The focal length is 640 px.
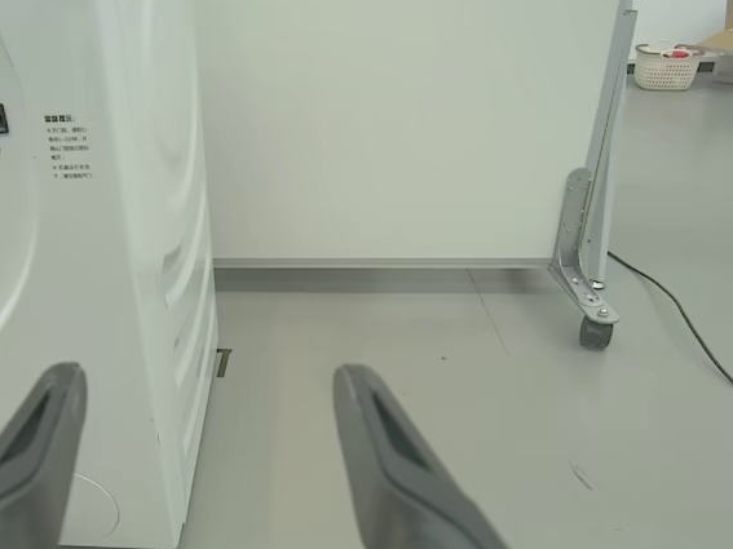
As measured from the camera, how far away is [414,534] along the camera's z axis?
85 mm

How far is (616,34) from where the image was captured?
1044mm

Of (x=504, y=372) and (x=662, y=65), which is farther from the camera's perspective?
(x=662, y=65)

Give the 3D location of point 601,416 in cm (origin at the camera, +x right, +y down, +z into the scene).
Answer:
(29.6, 18.8, 91.3)

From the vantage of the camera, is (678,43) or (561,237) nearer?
(561,237)

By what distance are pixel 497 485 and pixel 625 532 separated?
131mm

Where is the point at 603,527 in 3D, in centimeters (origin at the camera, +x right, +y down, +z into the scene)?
(24.7, 27.0, 72.8)

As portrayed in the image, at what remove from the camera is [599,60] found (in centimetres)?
105.5

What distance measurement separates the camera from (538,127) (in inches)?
42.77

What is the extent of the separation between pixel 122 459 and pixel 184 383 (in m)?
0.143

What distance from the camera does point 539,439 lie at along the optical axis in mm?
855

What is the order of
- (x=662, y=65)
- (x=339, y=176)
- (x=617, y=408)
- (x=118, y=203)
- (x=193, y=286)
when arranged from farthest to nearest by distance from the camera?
(x=662, y=65), (x=339, y=176), (x=617, y=408), (x=193, y=286), (x=118, y=203)

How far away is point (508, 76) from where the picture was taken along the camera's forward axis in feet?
3.448

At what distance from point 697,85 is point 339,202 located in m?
2.501

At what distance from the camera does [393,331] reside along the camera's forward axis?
3.548 feet

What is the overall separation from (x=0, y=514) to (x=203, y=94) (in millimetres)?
1010

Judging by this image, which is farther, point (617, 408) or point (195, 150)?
point (617, 408)

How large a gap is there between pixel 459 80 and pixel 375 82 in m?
0.120

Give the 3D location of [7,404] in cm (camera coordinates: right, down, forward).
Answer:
(-30.5, 10.7, 48.3)

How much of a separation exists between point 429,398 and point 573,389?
0.197m

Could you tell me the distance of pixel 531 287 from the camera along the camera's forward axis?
1.260m

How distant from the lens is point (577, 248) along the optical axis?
1.174 metres

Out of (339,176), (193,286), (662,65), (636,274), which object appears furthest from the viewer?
(662,65)
